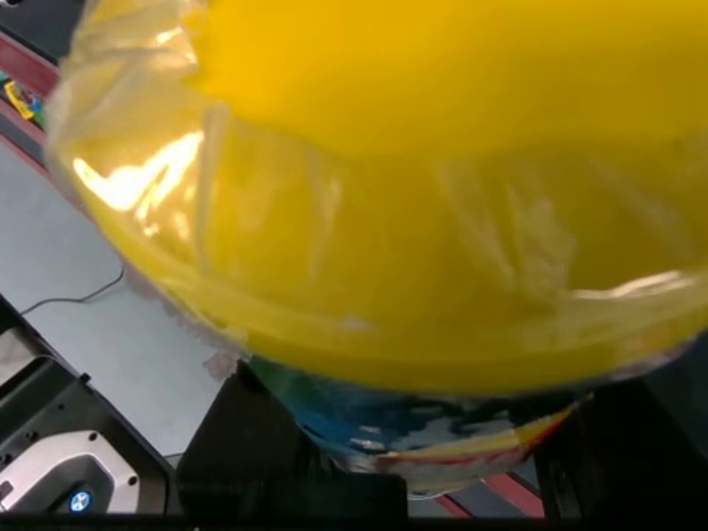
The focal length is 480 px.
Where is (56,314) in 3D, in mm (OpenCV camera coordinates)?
(-894, 150, 1501)

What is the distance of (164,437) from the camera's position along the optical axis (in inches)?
50.10

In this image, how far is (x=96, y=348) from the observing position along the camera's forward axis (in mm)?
1419

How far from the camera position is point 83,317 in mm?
1475

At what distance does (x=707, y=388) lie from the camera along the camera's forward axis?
231 millimetres

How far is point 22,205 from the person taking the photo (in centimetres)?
167.2

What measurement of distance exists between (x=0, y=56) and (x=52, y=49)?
9.8 centimetres

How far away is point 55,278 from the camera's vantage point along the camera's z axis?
1.538m

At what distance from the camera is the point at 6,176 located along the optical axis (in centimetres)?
173.6

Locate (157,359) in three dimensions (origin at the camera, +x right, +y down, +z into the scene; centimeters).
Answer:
(-54.1, 26.0, 136.2)

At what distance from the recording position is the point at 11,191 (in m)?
1.705

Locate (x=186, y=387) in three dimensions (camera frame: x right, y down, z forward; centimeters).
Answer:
(-44.3, 32.5, 131.0)

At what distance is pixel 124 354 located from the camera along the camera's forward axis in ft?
4.561
